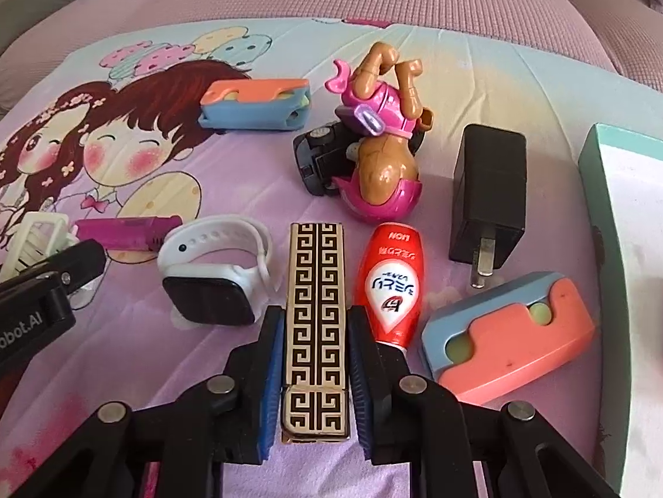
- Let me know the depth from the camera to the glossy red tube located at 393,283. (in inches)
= 5.3
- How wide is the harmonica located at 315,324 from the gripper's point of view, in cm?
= 1.8
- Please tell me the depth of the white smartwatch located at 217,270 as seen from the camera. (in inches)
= 5.2
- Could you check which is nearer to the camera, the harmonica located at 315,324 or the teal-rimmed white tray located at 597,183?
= harmonica
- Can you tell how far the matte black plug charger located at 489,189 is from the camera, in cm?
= 12.9
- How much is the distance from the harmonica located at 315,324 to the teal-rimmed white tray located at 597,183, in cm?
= 15.2
